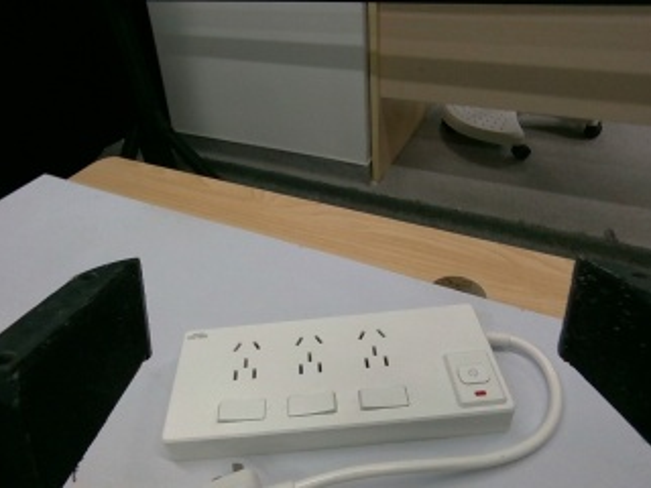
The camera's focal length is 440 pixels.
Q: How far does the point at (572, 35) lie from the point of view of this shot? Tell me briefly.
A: It's 1.15 meters away.
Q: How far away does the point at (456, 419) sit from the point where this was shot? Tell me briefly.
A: 0.26 meters or so.
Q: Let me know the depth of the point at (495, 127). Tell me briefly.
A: I'd estimate 1.73 meters.
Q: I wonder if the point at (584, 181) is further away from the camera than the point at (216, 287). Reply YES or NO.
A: YES
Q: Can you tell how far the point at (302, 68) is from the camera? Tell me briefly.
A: Roughly 1.48 meters from the viewpoint.
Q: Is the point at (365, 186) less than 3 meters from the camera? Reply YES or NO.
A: YES
